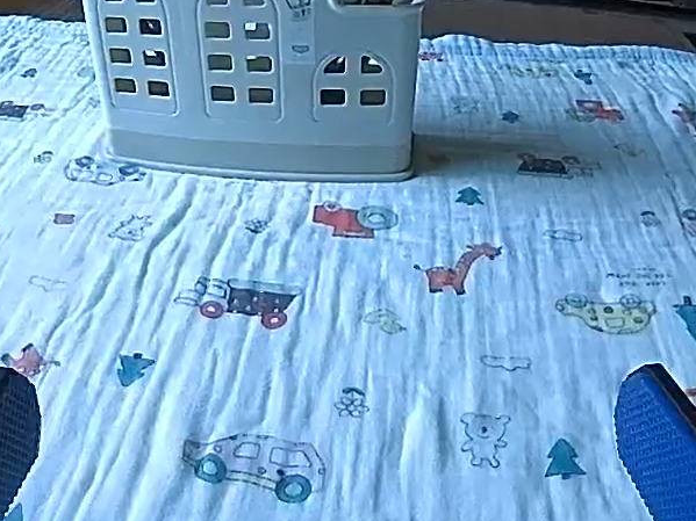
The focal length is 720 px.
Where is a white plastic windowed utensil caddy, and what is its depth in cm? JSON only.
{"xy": [230, 51], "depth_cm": 38.3}
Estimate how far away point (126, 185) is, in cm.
41.5
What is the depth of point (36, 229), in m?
0.370
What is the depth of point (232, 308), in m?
0.326
